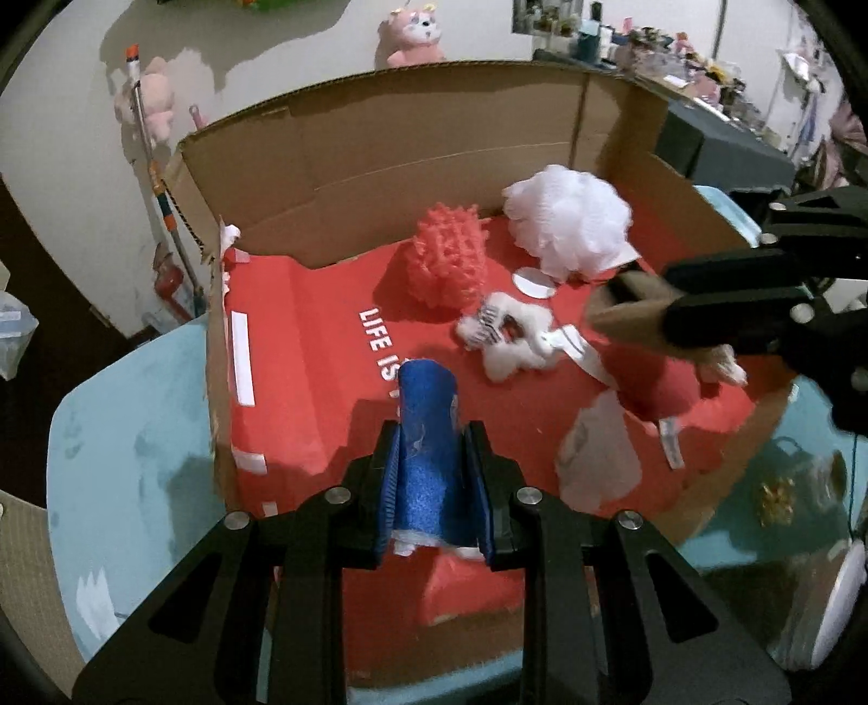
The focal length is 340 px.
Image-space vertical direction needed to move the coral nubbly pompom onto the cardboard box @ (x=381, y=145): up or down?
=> Up.
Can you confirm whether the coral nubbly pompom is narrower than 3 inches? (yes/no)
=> Yes.
